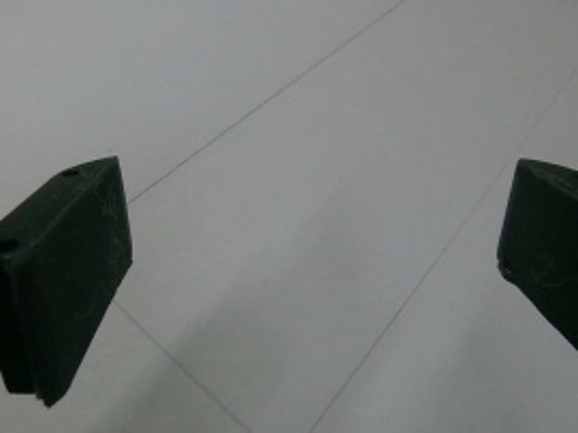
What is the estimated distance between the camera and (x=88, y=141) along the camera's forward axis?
16.3cm

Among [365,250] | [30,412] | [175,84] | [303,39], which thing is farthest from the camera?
[303,39]

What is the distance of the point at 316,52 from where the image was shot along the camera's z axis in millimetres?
210

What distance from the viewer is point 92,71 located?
183 mm

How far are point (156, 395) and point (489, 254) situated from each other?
12.0 centimetres

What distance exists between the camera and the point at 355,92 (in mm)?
200

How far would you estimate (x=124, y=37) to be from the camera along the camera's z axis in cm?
19.6

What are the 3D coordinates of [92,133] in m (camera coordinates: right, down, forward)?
(-0.071, -0.030, 0.166)

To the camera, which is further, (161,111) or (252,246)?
(161,111)

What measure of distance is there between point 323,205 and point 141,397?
3.34 inches

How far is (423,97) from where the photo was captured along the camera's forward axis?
20.5cm

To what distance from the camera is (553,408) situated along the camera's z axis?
0.138m

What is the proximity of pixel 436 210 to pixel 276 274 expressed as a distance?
0.219 feet

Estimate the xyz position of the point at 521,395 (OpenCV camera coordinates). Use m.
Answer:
(0.070, 0.054, 0.138)

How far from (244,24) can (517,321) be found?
0.168 m

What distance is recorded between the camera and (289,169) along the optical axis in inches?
6.71

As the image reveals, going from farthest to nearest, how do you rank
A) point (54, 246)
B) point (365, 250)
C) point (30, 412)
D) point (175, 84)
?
point (175, 84) > point (365, 250) > point (30, 412) > point (54, 246)

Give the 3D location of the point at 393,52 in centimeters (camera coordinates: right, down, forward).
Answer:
(4.9, -7.8, 21.9)

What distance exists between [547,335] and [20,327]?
0.151 meters

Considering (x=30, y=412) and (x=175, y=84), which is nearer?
(x=30, y=412)

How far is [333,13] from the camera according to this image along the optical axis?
22.8 cm

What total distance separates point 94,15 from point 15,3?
3.4 centimetres

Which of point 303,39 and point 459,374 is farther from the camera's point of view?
point 303,39
